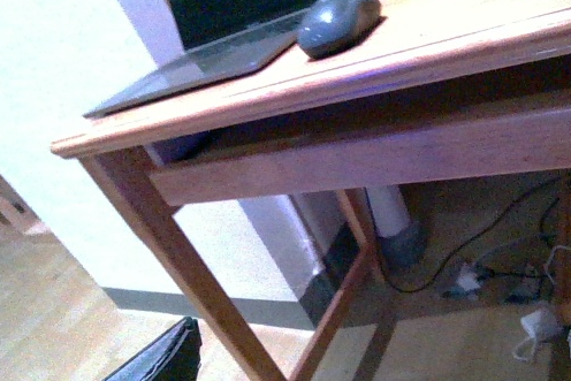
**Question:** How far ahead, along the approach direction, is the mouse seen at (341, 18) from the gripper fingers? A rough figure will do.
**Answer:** Still 32 centimeters.

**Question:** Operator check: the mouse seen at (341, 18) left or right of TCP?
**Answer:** Left, as far as I can tell.

